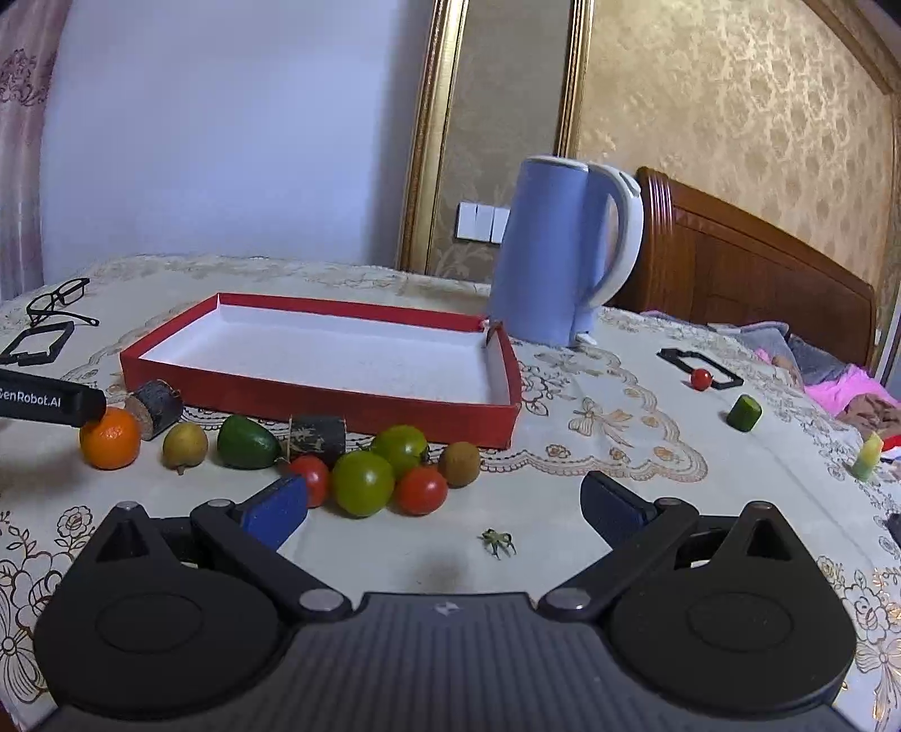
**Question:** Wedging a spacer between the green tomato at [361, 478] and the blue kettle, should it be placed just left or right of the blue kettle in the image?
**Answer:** Left

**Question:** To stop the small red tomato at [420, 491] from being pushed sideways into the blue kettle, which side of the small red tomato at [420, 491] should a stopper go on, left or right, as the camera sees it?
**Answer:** Right

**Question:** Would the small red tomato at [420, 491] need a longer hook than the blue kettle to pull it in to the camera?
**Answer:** No

